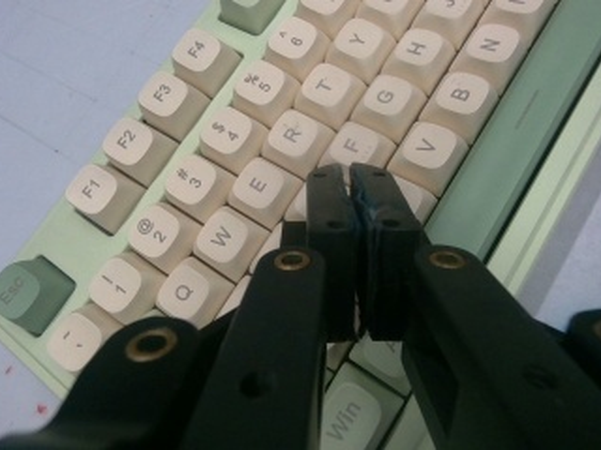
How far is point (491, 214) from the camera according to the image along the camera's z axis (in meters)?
0.10

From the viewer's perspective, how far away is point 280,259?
7.7 cm

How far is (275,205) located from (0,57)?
0.703 ft

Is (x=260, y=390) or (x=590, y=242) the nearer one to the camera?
(x=260, y=390)

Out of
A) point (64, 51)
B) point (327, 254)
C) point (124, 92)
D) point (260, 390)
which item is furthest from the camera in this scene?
point (64, 51)

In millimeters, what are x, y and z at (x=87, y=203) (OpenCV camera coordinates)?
(-66, -7, 130)

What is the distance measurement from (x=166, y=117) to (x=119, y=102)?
0.08 metres

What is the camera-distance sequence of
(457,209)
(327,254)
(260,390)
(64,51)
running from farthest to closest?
(64,51)
(457,209)
(327,254)
(260,390)

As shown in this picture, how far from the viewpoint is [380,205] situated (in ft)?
0.28

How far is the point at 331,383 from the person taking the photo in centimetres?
10.4

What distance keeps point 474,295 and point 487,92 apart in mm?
72

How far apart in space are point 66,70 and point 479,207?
0.21 meters

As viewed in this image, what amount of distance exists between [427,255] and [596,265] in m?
0.08

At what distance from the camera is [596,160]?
0.12 m

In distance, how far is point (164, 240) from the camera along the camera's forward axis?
0.400 feet

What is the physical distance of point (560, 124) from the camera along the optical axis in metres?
0.11

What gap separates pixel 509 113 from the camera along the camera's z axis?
11.0cm

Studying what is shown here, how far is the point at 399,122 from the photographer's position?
4.65 inches

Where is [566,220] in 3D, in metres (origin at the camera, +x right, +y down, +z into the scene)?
(0.083, -0.001, 0.121)

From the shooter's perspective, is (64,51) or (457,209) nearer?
(457,209)

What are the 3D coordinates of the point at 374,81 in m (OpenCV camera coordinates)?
(0.023, -0.044, 0.123)

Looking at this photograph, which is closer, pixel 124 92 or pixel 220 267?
pixel 220 267

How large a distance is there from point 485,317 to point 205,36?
0.414 feet
